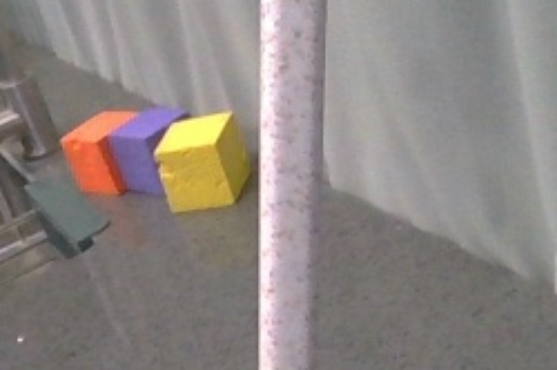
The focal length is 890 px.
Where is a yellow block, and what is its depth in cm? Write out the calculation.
Pixel: (201, 157)
Opposite edges: (191, 118), (214, 206)
Apparent size = √((214 − 191)² + (206 − 118)²) = 91 px
Real size ≈ 8.1 cm
Depth = focal length × real size ÷ apparent size = 890 × 8.1 ÷ 91 = 79.2 cm
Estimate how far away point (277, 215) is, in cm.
8.7
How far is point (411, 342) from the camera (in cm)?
52.7
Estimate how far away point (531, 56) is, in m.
0.452
